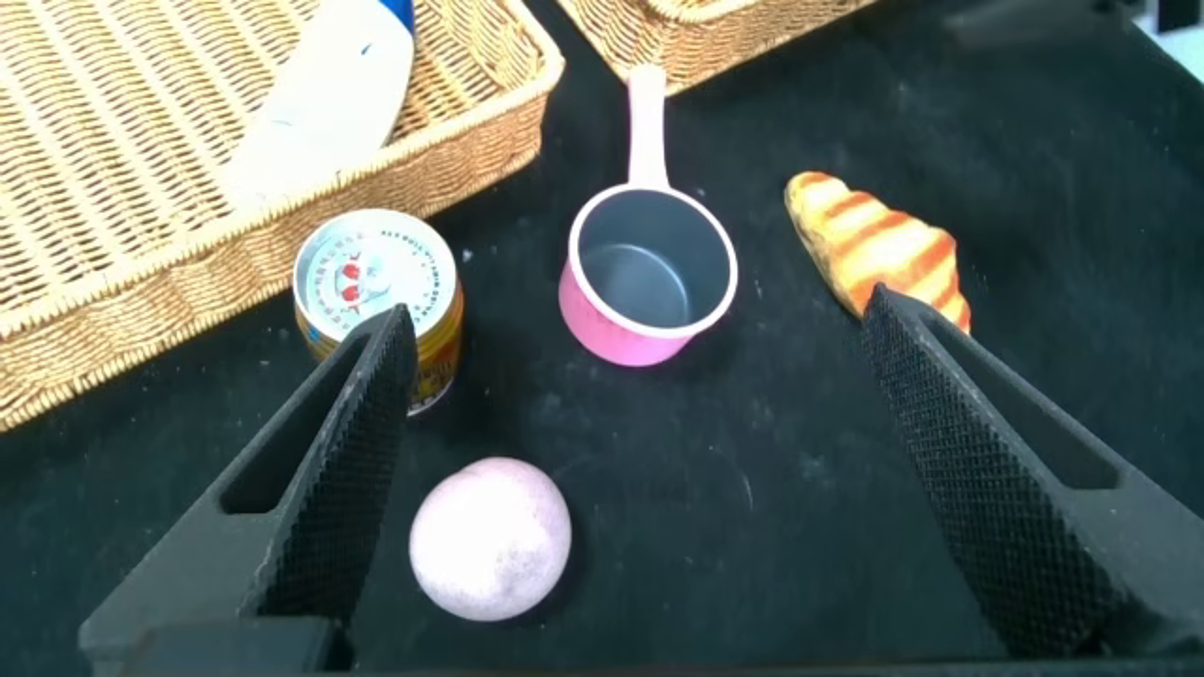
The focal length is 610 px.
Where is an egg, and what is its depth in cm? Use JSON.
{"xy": [491, 533], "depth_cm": 24.4}
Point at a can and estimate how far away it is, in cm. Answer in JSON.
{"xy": [373, 264], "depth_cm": 23.7}
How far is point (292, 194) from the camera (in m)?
0.260
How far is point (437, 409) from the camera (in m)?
0.307
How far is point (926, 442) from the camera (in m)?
0.103
